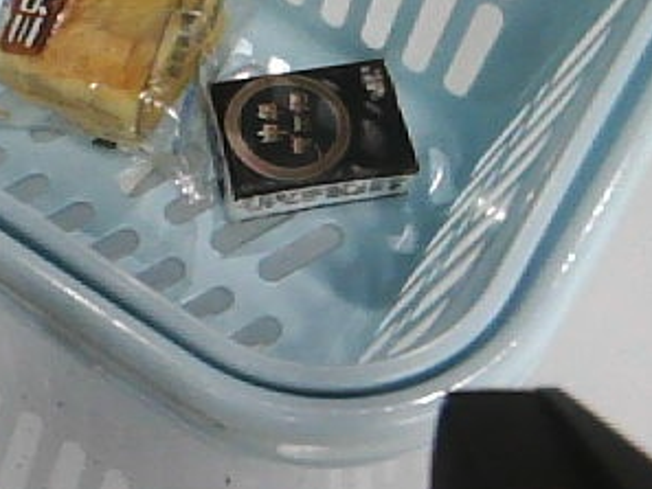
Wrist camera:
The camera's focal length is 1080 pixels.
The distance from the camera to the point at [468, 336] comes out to 22.7 centimetres.
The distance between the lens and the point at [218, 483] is 39.2 centimetres.
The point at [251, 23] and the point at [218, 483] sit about 19.3 centimetres from each other.
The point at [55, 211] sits 41.6 centimetres from the camera.
